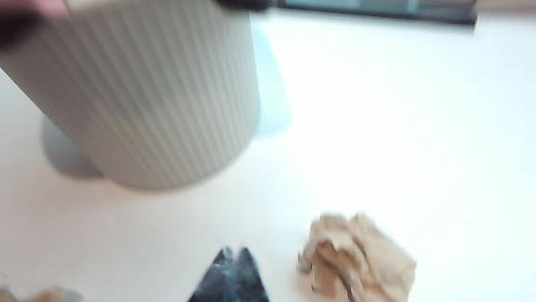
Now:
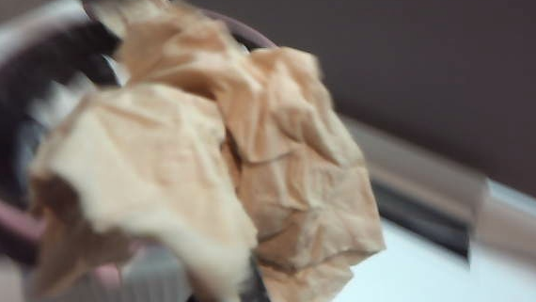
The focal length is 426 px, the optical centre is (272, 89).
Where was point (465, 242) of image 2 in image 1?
[470, 13]
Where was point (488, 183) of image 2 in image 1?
out of view
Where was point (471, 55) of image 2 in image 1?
out of view
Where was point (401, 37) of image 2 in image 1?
out of view
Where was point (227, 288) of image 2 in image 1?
moved
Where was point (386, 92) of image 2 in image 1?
out of view
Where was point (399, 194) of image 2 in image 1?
out of view
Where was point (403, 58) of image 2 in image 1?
out of view
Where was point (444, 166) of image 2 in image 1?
out of view
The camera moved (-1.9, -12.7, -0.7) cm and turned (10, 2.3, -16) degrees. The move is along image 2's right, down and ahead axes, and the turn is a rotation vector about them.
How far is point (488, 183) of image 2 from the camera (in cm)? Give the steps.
Match in image 1: out of view, so can't triangulate
Estimated depth ≈ 62.4 cm
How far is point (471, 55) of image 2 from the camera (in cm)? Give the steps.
Match in image 1: out of view, so can't triangulate
Estimated depth ≈ 53.6 cm
